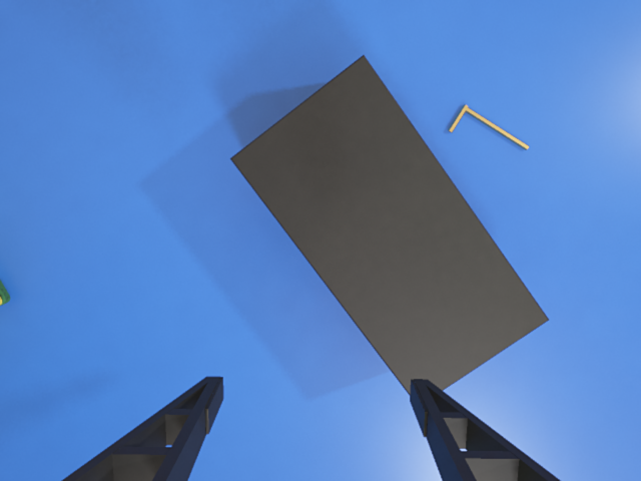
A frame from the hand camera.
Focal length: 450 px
So which is further, the box at (389, 230) or the hex key at (487, 123)?

The hex key

Where along the depth axis is the point at (127, 208), counting from the camera in centimetres?

26.1 centimeters

How far is the point at (40, 18) from me, looking through this camera in centimetres?

24.7 centimeters

